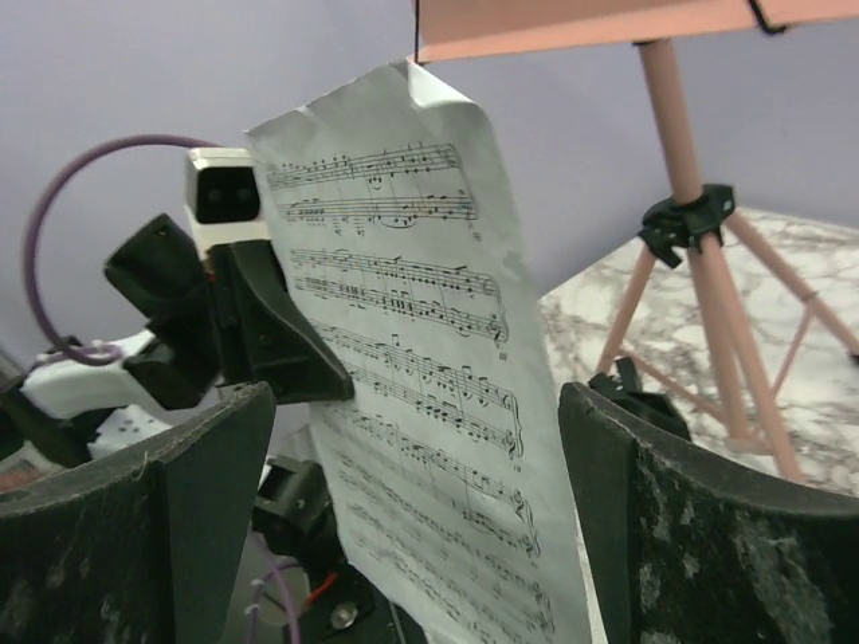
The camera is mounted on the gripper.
Question: What is the remaining forward travel for the fingers to reach the page? [millimeters] Number only.
Answer: 84

Question: In which lateral direction, left or right, does the page sit relative to the gripper?
Answer: left

